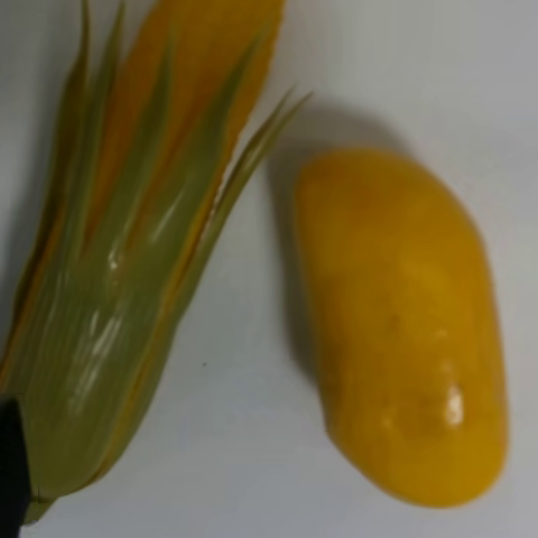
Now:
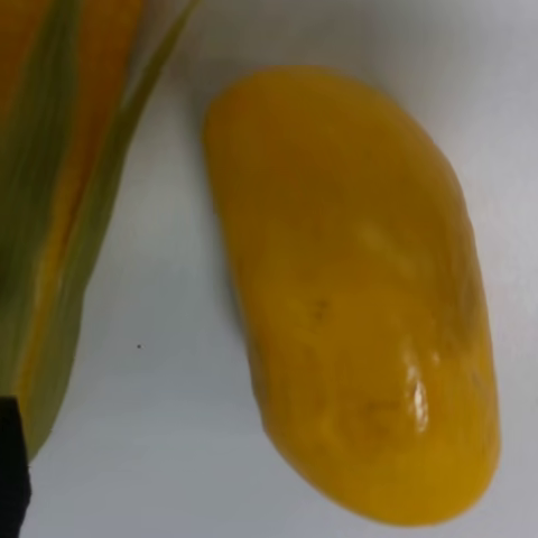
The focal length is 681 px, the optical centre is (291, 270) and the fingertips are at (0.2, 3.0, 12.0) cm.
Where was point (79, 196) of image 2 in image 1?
[199, 235]
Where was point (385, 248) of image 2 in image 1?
[439, 277]
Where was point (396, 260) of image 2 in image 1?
[444, 286]
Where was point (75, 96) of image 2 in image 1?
[220, 157]
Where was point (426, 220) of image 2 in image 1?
[467, 258]
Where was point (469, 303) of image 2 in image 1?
[492, 324]
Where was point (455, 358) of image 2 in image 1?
[484, 367]
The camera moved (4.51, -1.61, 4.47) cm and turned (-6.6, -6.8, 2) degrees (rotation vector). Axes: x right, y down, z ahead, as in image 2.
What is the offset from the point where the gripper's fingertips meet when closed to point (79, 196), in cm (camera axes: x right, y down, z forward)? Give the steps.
Same point in image 1: (199, 235)
Lens distortion: small
Without the rotation = (199, 235) rotated by (6.6, 6.8, -2) degrees = (277, 158)
Parallax in x = 277 - 79 = 198 px
Pixels from centre = 277 - 291 = -14 px
Depth = (focal length · move right - pixels from centre · move ahead) / parallax = (681 · 4.51 - (-14) · 4.47) / 198 = (3071.31 - (-62.58)) / 198 = 3133.89 / 198 = 15.8 cm
Right of the camera = (x - centre x) · depth / focal length = (79 - 291) · 15.8 / 681 = -4.9 cm
Down from the camera = (y - centre y) · depth / focal length = (196 - 270) · 15.8 / 681 = -1.7 cm
Offset = (right, down, depth) - fingertips = (-4.9, -1.7, 15.8) - (0.2, 3.0, 12.0) = (-5.1, -4.7, 3.8) cm
If I closed now, would that point be between the fingertips? no
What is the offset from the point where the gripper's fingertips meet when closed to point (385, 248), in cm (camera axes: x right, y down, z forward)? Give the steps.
Same point in image 1: (439, 277)
Lens distortion: small
Without the rotation = (439, 277) rotated by (6.6, 6.8, -2) degrees = (526, 190)
Parallax in x = 526 - 385 = 141 px
Pixels from centre = 526 - 291 = 235 px
Depth = (focal length · move right - pixels from centre · move ahead) / parallax = (681 · 4.51 - 235 · 4.47) / 141 = (3071.31 - 1050.45) / 141 = 2020.86 / 141 = 14.3 cm
Right of the camera = (x - centre x) · depth / focal length = (385 - 291) · 14.3 / 681 = 2.0 cm
Down from the camera = (y - centre y) · depth / focal length = (248 - 270) · 14.3 / 681 = -0.5 cm
Offset = (right, down, depth) - fingertips = (2.0, -0.5, 14.3) - (0.2, 3.0, 12.0) = (1.8, -3.5, 2.3) cm
If I closed now, would that point be between the fingertips? no
